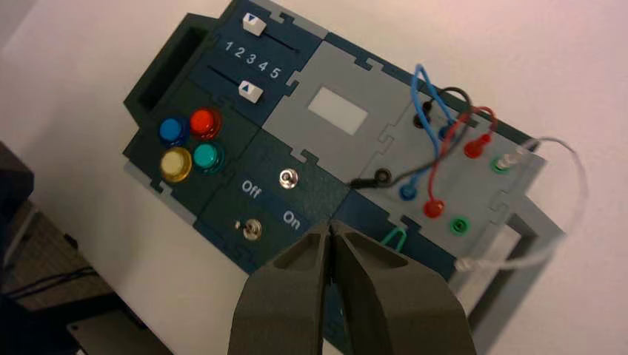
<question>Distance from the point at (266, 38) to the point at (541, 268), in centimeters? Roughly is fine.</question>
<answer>30cm</answer>
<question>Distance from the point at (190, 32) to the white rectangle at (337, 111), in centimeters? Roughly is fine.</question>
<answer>18cm</answer>
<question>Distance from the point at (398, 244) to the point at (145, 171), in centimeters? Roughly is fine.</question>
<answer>24cm</answer>
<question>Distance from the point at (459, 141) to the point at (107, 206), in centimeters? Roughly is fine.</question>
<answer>42cm</answer>
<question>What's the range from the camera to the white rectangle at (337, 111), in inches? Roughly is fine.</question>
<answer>11in</answer>
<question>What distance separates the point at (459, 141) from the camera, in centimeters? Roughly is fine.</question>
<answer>24cm</answer>
